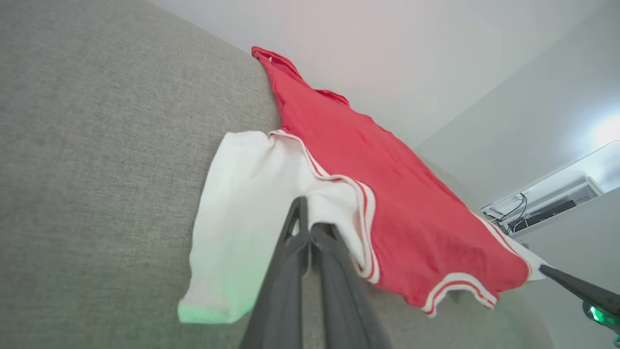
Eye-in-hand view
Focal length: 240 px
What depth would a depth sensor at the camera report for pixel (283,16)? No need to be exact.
About 44 cm.
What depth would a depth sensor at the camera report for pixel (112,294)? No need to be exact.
About 11 cm.
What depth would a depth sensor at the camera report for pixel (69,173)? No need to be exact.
About 13 cm.
